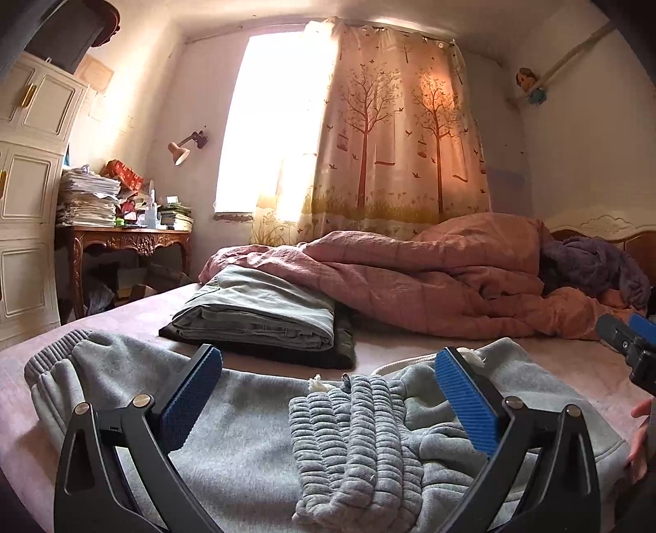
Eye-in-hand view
1. Tell me if the spot at [331, 454] is beyond 0.2 m from the camera. True or false?
false
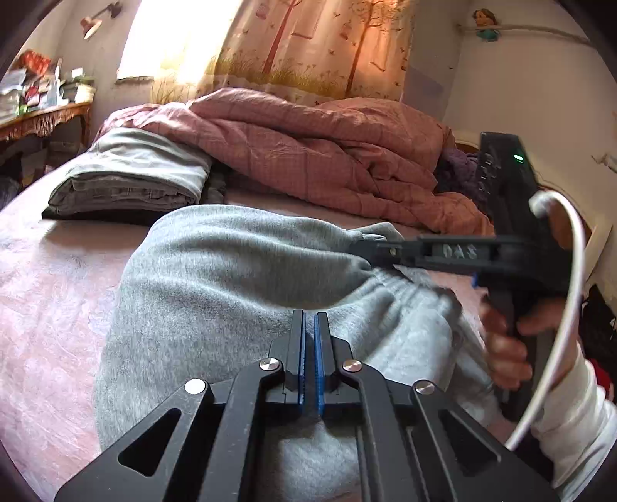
2. Tell me if the spot at [160, 317] is beyond 0.053 m from the camera. True or false?
true
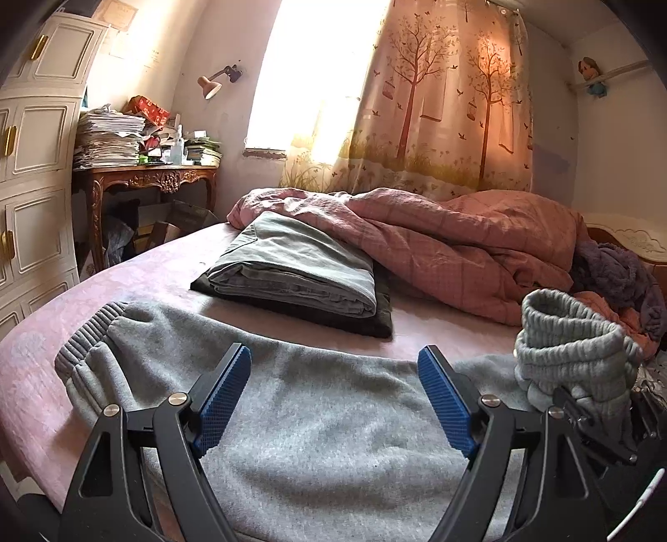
3. Tell me if the spot at [449, 297] is beyond 0.2 m from the camera. True or false?
true
